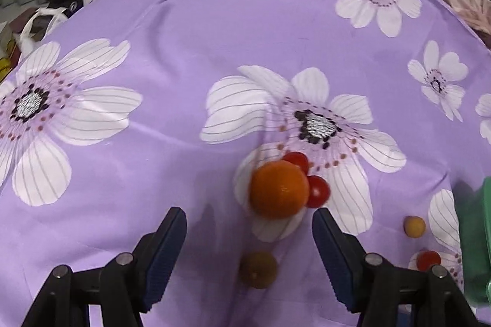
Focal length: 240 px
**How much is the width of the orange at (278, 185)? Reply in plain English.**
Just about 4.4 centimetres.

**Which has more distance from the camera: the purple flowered cloth at (259, 35) or the orange at (278, 185)? Reply in plain English.**
The purple flowered cloth, it's more distant.

**Checking: how far is the orange at (278, 185) from the purple flowered cloth at (259, 35)? Reply in plain English.**
Approximately 25.5 centimetres.

